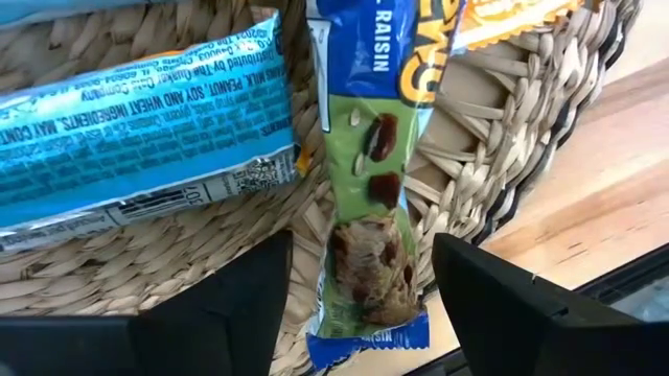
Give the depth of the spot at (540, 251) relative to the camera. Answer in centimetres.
The depth is 15.8 cm.

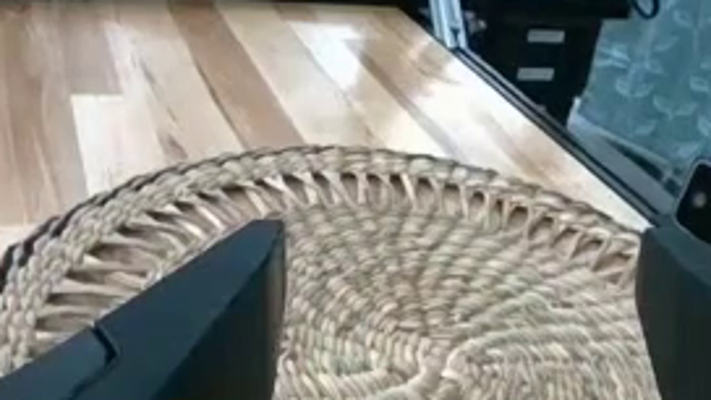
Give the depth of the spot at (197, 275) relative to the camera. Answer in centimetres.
The depth is 8.8 cm.

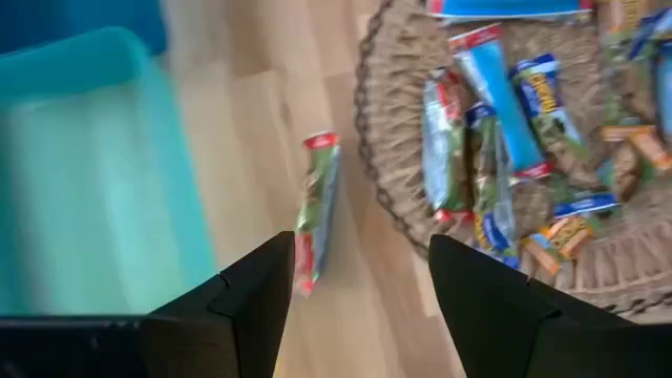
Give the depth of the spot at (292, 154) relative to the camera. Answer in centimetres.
The depth is 32.0 cm.

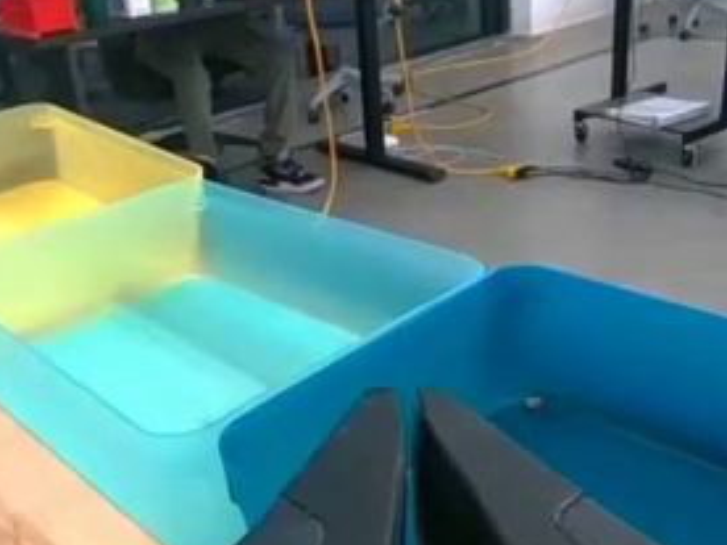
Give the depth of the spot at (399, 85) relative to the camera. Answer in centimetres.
The depth is 403.1 cm.

